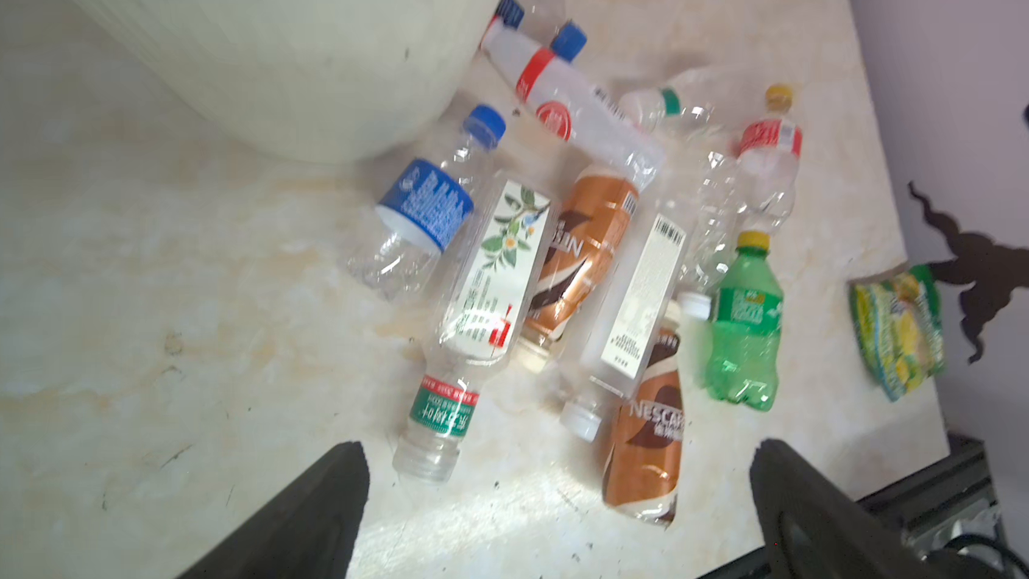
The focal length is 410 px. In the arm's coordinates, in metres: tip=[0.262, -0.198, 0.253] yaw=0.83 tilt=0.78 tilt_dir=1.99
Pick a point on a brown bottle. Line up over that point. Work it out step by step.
Brown bottle: at (641, 479)
Where the gripper would land: (440, 385)
Error right in the picture ≈ 0.148 m
Error up in the picture ≈ -0.067 m
Picture right, in the arm's axes = (cos(yaw), sin(yaw)) = (cos(0.83), sin(0.83)) = (0.675, 0.738)
Picture up, in the arm's axes = (-sin(yaw), cos(yaw)) = (-0.738, 0.675)
Move = error right · picture right + error up · picture up = 0.148 · (0.675, 0.738) + (-0.067) · (-0.738, 0.675) = (0.149, 0.064) m
Target = tip + move = (0.262, -0.198) + (0.149, 0.064) = (0.411, -0.134) m
Distance to move = √(0.149² + 0.064²) = 0.162 m
Lined up before the move (within 0.02 m)? 0.162 ≥ 0.02, so no
